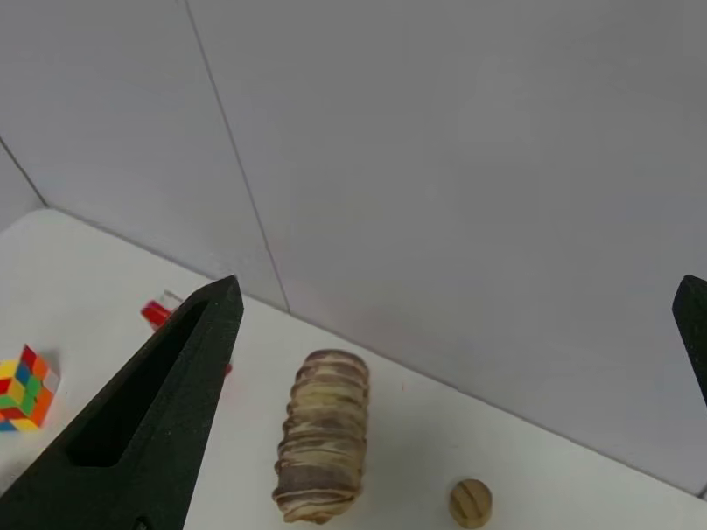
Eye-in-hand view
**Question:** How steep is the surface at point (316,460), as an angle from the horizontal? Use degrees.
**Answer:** 3

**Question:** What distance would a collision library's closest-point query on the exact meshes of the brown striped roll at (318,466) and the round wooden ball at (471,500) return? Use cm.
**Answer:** 6.9

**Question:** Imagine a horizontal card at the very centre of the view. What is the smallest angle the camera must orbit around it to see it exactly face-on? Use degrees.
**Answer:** 46

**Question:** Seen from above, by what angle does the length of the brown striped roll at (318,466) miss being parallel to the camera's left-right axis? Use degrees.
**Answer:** 83

